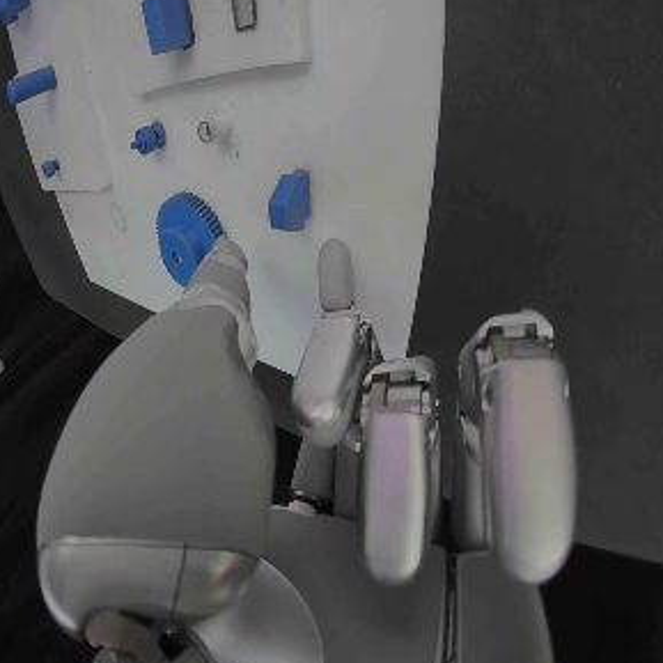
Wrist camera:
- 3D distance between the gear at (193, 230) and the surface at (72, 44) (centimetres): 15.4
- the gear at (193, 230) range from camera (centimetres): 17.6
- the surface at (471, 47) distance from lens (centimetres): 9.1
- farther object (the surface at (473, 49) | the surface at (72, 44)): surface at (72, 44)
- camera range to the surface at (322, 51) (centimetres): 10.9
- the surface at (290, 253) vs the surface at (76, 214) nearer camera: surface at (290, 253)
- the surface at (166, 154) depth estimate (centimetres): 16.8
